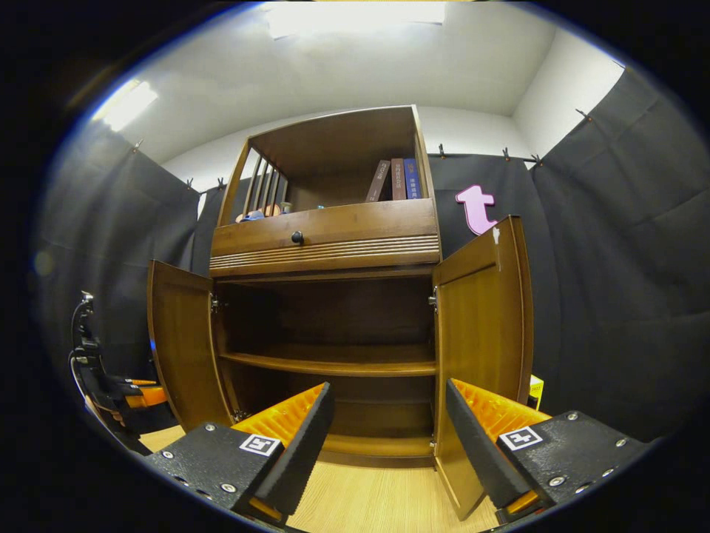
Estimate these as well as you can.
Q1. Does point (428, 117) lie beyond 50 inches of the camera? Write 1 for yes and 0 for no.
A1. 1

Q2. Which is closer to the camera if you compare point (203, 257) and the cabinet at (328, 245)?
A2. cabinet at (328, 245)

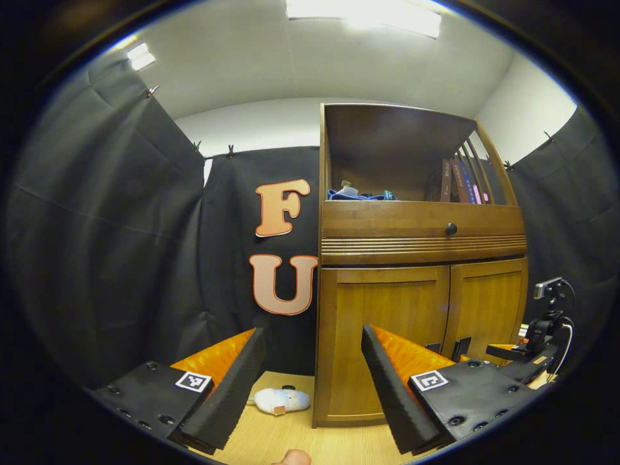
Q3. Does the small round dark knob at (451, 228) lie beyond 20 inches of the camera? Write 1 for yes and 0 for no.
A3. 0

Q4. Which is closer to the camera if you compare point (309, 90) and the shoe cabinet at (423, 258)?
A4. shoe cabinet at (423, 258)

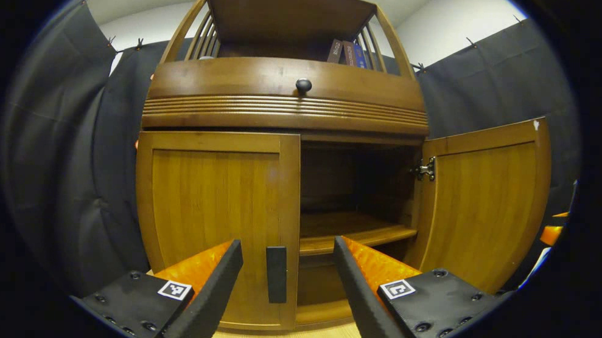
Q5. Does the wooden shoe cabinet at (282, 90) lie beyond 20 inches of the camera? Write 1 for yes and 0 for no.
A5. 0

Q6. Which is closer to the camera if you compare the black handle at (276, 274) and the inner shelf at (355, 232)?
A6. black handle

